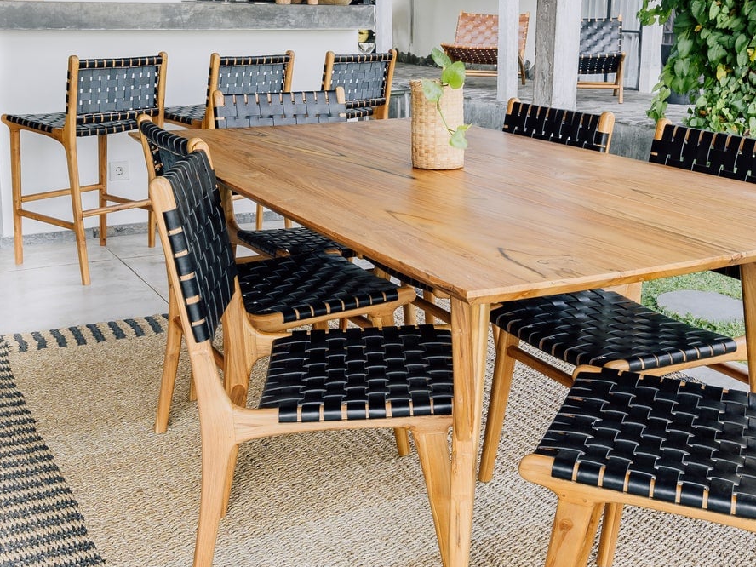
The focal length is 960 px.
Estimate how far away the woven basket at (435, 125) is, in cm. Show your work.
Opposite edges: (423, 81), (423, 169)
Physical size ≈ 20.9 cm
Size in pixels = 169 − 81 = 88 px
Depth = focal length × physical size / size in pixels = 960 × 20.9 / 88 = 228.0 cm
